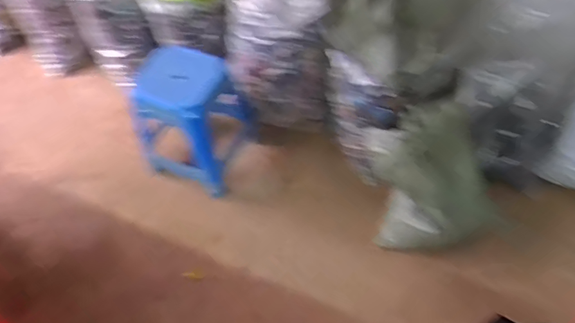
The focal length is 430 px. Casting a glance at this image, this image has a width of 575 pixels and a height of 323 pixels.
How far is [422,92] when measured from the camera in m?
1.54

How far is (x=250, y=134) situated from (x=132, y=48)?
0.63 metres

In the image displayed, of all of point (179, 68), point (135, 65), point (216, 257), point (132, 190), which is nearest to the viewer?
point (179, 68)

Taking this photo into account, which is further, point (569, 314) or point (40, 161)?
point (40, 161)

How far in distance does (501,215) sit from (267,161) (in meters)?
0.86

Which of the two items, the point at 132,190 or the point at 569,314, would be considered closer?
the point at 569,314

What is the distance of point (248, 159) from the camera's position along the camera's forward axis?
1.70 metres

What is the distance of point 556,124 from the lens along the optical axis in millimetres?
1420

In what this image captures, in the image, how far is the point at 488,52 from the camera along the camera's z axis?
145.3 cm

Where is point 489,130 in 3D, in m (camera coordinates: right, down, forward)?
(0.712, -0.108, 1.515)

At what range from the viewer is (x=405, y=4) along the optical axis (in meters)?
1.15

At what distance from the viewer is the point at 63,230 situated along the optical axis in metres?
1.52

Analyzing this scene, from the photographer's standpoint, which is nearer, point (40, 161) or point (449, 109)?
point (449, 109)

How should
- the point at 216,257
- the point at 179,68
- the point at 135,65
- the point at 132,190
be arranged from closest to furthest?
the point at 179,68 → the point at 216,257 → the point at 132,190 → the point at 135,65

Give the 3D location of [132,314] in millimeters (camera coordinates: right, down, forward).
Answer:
(-476, 470, 1318)

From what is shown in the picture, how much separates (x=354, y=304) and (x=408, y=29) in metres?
0.85

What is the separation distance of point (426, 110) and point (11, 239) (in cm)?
150.6

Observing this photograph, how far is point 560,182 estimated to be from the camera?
5.144 feet

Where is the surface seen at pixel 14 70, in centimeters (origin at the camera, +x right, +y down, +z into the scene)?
(-137.0, -45.7, 215.7)

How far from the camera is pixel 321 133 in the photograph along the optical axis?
1707 millimetres

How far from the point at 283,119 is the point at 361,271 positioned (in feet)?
2.17

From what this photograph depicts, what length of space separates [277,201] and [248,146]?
0.28m

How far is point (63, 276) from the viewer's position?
138.2cm
